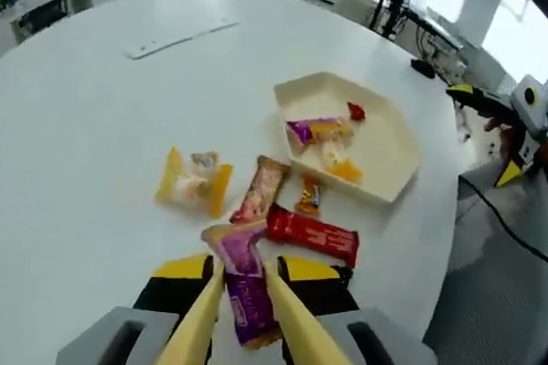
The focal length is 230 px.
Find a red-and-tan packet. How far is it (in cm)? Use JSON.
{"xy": [259, 189], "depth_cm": 21.6}
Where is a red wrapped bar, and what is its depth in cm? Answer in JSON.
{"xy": [313, 233], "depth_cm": 19.2}
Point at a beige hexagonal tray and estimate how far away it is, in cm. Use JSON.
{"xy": [394, 137], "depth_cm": 28.8}
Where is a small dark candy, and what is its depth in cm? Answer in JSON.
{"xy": [309, 194], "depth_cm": 22.1}
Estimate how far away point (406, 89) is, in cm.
41.7
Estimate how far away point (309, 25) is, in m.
0.56
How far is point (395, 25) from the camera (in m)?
0.75
